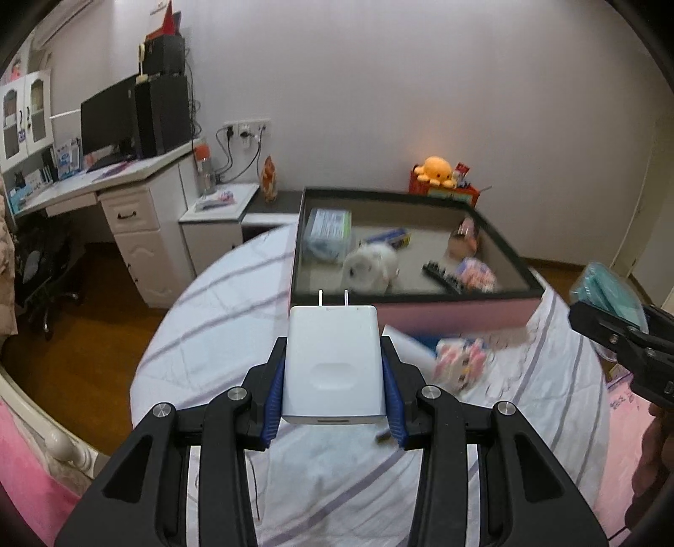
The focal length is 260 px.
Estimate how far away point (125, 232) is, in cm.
84.9
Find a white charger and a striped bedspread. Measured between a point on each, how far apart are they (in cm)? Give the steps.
White charger: at (333, 378), depth ≈ 9.1 cm
Striped bedspread: at (328, 485), depth ≈ 13.8 cm
Gap across the image ≈ 10.7 cm
Depth gap = 13.8 - 9.1 = 4.7 cm
Distance = √(gap across the image² + depth gap²) = √(10.7² + 4.7²) = 11.7 cm
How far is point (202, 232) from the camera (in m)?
1.04
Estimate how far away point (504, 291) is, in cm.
22.1
